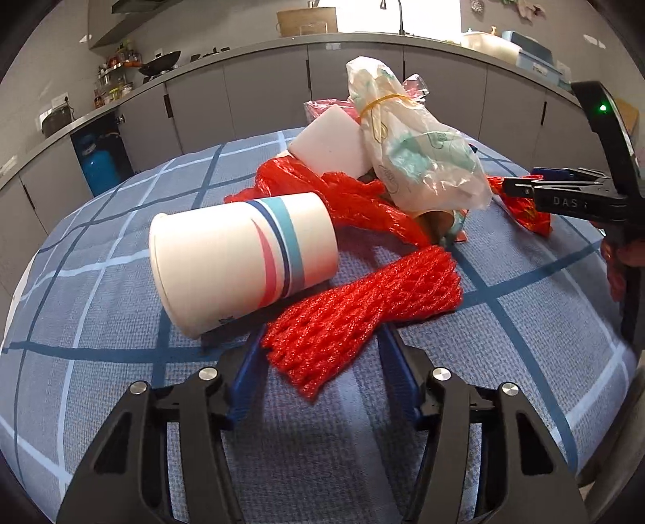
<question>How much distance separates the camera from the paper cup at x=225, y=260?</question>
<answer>About 10.2 cm.</answer>
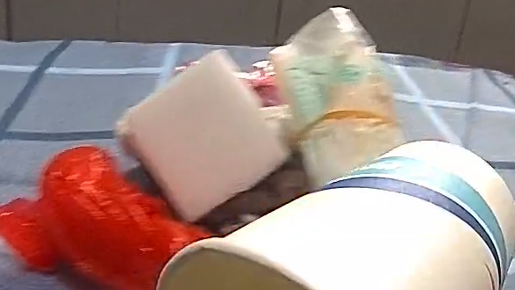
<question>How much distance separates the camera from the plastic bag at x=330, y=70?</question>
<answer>About 24.0 cm.</answer>
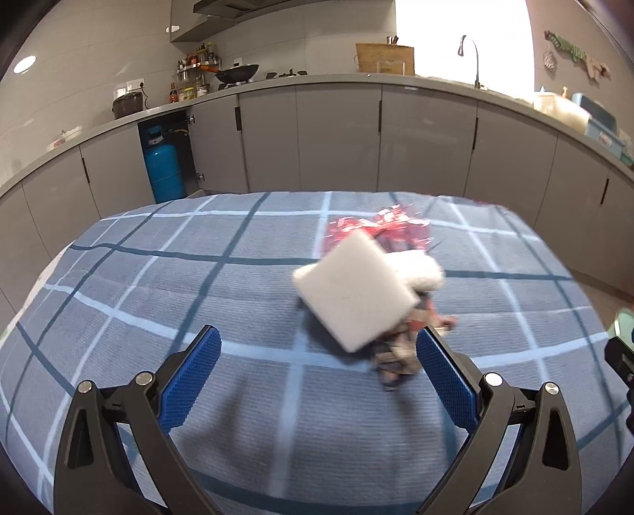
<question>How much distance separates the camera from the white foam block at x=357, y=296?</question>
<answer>About 13.8 cm.</answer>
